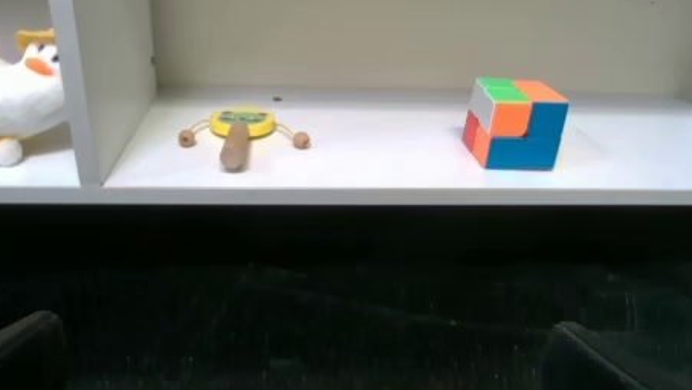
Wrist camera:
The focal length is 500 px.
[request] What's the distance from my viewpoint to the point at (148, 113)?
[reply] 15.8 inches
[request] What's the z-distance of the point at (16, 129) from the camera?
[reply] 11.8 inches
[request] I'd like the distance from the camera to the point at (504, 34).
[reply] 18.7 inches
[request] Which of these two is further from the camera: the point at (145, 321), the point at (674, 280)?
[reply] the point at (674, 280)
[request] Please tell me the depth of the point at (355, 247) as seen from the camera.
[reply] 15.8 inches
